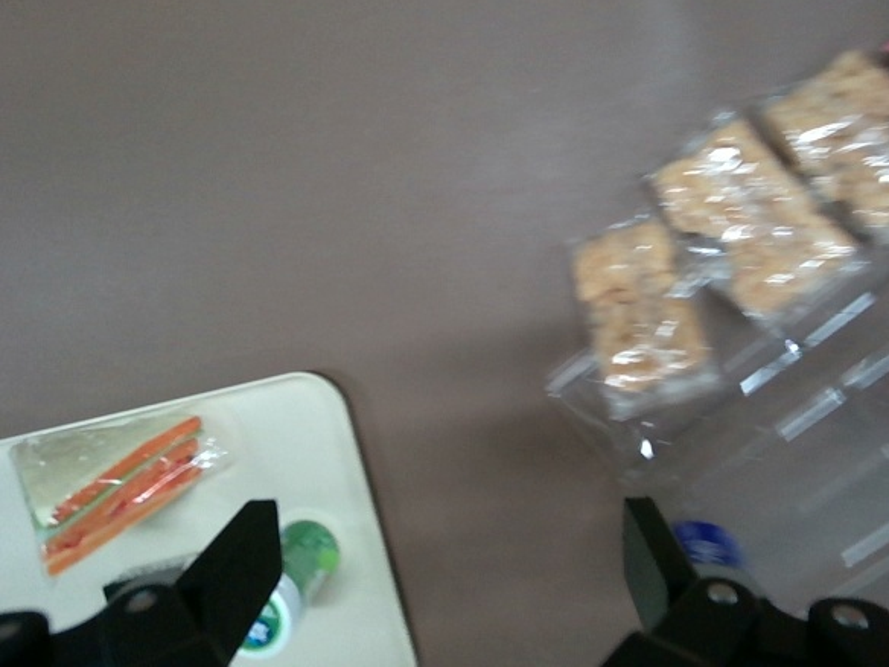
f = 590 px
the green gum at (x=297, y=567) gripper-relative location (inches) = left: 4.9, down: 6.2 and forward: 8.7
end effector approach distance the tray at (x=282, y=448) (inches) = 10.9
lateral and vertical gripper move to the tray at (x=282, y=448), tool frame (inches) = left: 6.0 and down: 3.7
